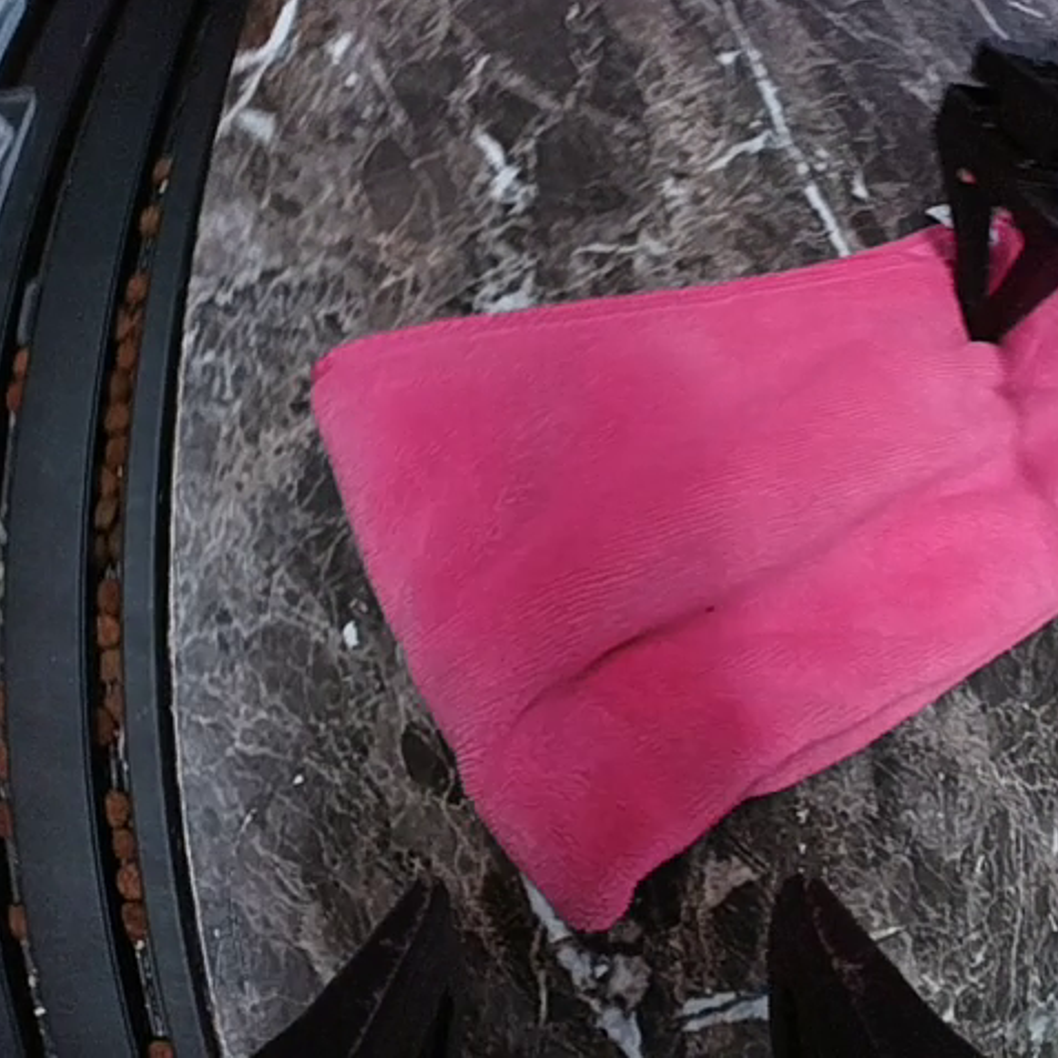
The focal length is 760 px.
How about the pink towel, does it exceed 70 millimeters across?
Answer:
Yes
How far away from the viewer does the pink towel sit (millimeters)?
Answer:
166
